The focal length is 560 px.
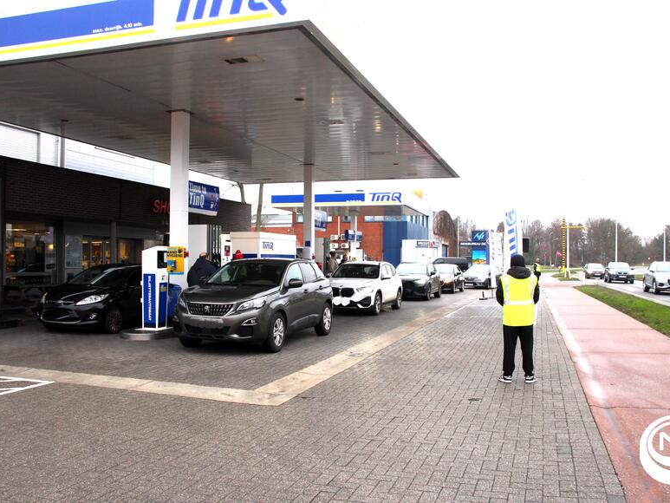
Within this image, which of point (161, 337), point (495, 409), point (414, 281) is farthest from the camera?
point (414, 281)

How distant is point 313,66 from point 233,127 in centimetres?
597

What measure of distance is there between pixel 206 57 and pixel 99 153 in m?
12.9

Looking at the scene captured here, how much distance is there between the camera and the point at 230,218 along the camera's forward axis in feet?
84.7

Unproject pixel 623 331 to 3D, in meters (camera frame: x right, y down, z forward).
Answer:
(6.50, 1.80, 12.51)

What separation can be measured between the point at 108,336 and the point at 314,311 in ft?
14.6

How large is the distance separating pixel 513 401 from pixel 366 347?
4.36 m

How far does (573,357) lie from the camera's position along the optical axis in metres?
9.43

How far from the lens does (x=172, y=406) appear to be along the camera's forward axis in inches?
250

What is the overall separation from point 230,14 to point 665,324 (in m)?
11.8

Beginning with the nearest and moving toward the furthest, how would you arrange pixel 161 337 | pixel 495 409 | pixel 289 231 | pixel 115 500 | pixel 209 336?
pixel 115 500 → pixel 495 409 → pixel 209 336 → pixel 161 337 → pixel 289 231

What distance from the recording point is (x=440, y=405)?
6.43 m

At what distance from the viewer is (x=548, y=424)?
18.6ft

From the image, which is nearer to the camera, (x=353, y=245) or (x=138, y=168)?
(x=138, y=168)

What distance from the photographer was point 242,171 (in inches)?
943

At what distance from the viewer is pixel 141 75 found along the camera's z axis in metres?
11.2

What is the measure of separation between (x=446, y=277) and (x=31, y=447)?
24.0m

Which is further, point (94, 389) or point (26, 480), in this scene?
point (94, 389)

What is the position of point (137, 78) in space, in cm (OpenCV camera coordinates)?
(-398, -348, 1141)

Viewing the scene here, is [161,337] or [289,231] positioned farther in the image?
[289,231]

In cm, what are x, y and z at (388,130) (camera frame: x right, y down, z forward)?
(148, -332, 1539)

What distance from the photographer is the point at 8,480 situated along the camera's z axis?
4232 millimetres

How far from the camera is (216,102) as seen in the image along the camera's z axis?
13.2 m
